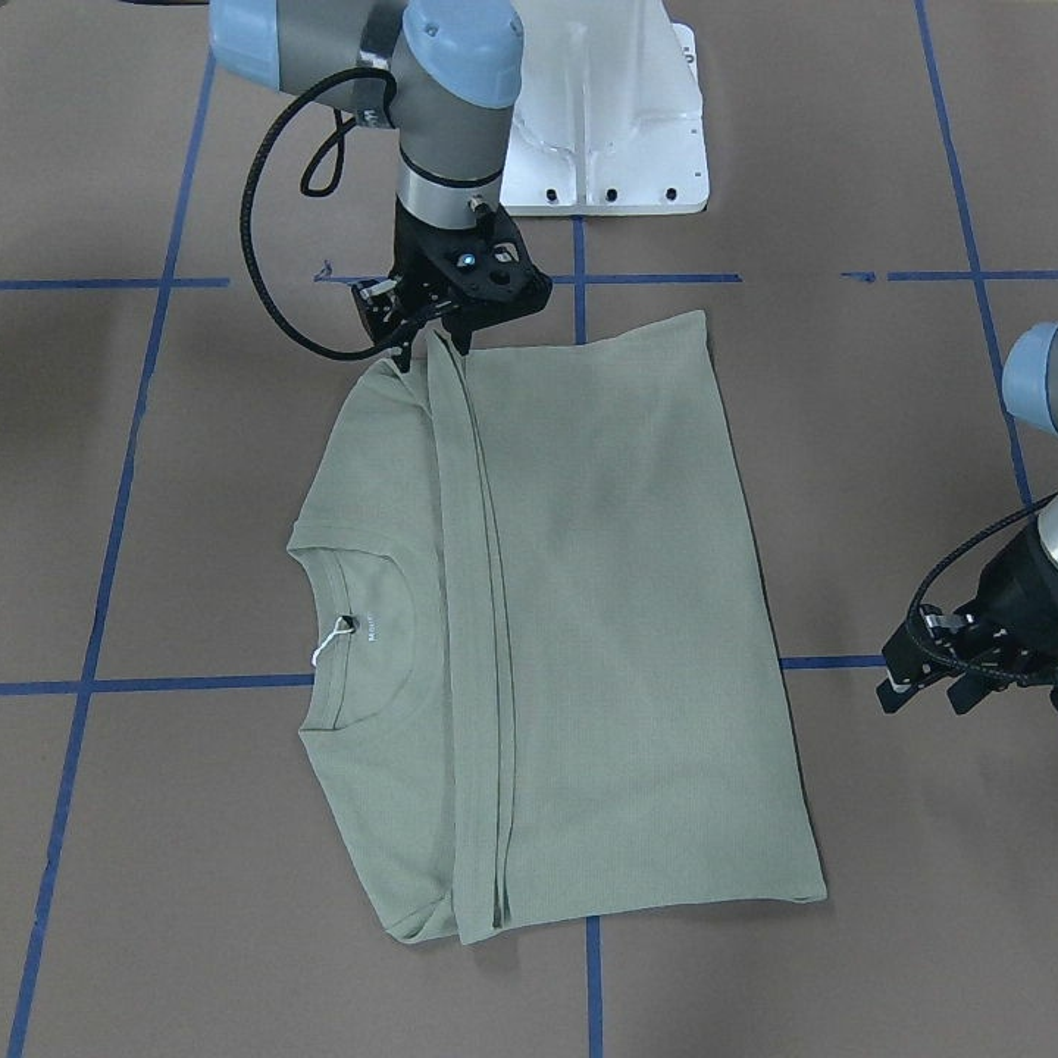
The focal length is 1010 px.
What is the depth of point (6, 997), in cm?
71.8
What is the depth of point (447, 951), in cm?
74.4
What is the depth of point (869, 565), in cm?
88.5
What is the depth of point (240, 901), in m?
0.75
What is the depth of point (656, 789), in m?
0.79
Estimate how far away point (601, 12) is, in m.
0.90
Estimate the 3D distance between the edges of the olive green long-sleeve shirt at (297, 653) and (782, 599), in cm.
40.2
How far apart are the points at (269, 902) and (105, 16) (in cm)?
97.6
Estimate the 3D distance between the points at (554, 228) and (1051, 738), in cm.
66.7
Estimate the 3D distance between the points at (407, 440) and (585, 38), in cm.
39.7
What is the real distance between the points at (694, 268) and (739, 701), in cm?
44.7
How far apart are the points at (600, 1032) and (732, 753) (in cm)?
22.3
